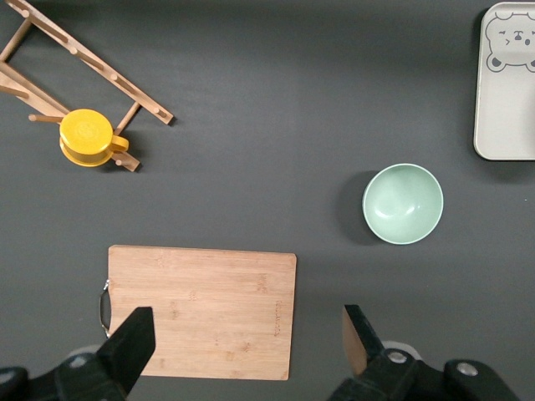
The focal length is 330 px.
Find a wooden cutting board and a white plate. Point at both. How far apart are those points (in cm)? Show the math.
Wooden cutting board: at (221, 304), depth ≈ 58.3 cm
White plate: at (504, 134), depth ≈ 58.0 cm
Offset in the image plane ≈ 59.6 cm
Depth offset = 58.3 - 58.0 = 0.3 cm
Straight-line distance = √(offset in the image plane² + depth offset²) = √(59.6² + 0.3²) = 59.6 cm
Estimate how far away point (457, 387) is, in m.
0.090
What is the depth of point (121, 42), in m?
0.550
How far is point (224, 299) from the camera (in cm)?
58.2
